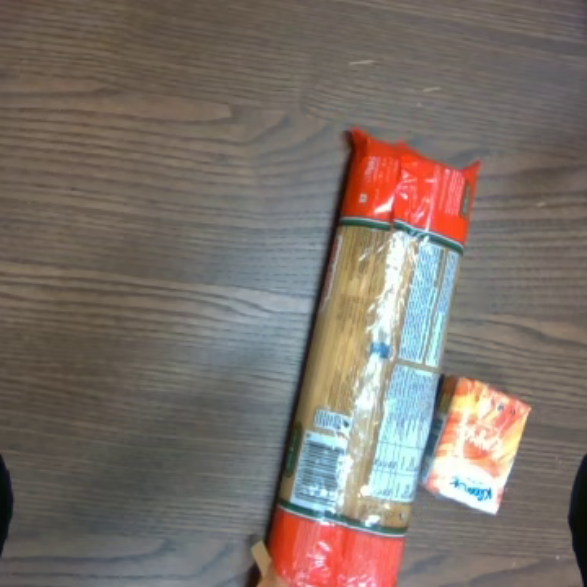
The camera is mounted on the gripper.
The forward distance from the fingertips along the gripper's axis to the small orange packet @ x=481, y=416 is 0.195m.
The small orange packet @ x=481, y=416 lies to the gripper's right.
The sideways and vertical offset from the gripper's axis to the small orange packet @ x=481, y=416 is 0.125m to the right and 0.143m down.
